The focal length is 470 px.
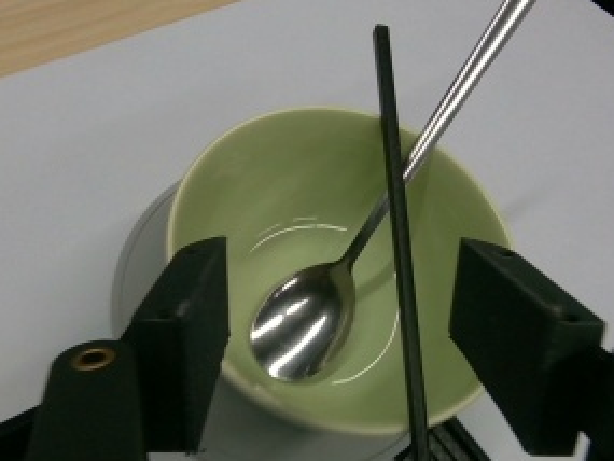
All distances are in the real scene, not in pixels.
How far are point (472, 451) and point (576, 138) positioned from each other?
0.23m

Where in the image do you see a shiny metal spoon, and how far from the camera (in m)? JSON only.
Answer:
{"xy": [307, 322], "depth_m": 0.175}

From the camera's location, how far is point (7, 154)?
0.23m

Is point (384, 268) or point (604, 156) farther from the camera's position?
point (604, 156)

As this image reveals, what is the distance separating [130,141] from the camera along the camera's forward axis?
24.5cm

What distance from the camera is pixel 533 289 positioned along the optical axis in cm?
7.7

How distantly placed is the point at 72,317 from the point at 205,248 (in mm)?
129

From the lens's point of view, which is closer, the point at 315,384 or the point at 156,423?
the point at 156,423

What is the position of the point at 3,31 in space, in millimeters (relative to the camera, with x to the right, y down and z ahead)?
(-191, -125, 293)

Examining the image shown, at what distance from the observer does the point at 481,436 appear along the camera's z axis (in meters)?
0.20

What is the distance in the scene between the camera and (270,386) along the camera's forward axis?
167 mm

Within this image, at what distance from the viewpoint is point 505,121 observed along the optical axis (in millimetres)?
311

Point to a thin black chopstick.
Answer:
(397, 242)

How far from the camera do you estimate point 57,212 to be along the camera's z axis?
0.710 feet

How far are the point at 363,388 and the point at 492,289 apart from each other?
112 millimetres

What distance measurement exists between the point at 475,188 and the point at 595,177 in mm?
169

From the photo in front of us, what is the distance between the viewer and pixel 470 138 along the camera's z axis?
29.6 centimetres

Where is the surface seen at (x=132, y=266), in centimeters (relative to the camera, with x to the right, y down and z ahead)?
(-7.7, 1.6, 20.5)

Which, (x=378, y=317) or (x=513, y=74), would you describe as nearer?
(x=378, y=317)

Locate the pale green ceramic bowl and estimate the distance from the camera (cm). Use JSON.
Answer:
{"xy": [220, 192], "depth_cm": 17.8}
